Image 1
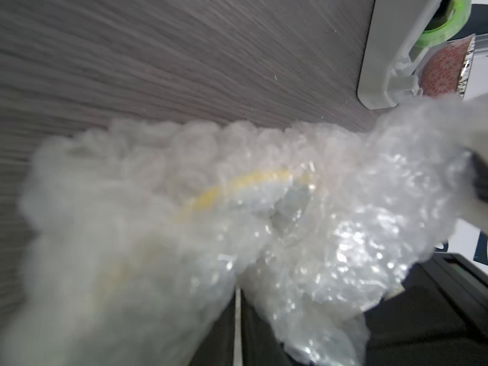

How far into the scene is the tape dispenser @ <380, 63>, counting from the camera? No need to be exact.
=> 8 inches.
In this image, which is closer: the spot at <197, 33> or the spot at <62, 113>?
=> The spot at <62, 113>.
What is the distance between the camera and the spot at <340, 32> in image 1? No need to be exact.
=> 6 inches.
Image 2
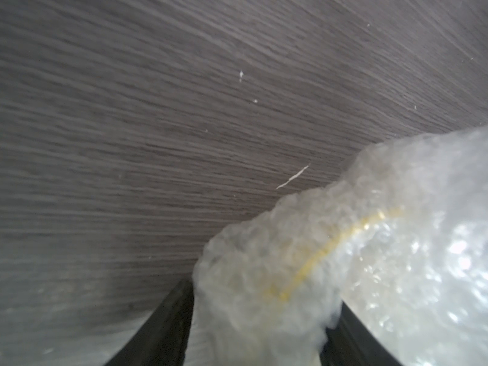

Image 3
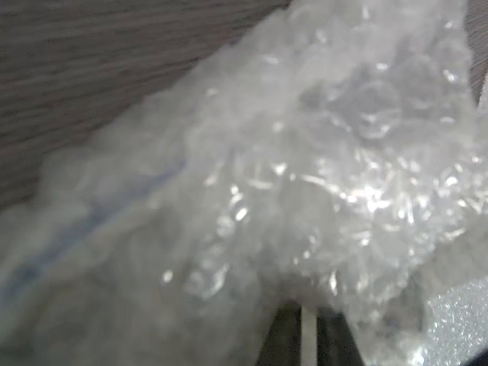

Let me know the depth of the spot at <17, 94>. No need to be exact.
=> 3 inches.
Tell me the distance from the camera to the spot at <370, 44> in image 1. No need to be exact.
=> 8 inches.
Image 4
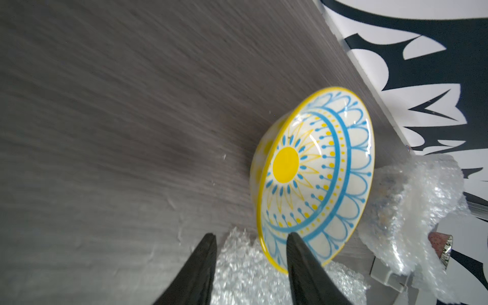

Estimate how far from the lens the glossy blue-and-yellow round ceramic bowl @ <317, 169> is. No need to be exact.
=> 6 inches.
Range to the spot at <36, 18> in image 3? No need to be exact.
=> 3 inches.
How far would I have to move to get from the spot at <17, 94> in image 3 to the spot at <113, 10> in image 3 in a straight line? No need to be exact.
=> 1 inch.
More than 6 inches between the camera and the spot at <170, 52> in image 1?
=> No.
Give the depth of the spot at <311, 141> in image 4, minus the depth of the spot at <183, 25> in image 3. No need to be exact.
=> 2 inches.
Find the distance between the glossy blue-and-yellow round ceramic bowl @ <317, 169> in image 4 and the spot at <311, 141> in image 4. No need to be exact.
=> 1 inch.
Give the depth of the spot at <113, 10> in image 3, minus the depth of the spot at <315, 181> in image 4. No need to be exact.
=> -3 inches.
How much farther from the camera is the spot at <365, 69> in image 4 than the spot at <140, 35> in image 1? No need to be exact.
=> 7 inches.
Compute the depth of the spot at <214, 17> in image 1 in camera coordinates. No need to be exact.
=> 3 inches.
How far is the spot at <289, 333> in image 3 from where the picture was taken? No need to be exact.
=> 3 inches.
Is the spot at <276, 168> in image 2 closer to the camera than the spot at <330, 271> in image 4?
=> Yes.
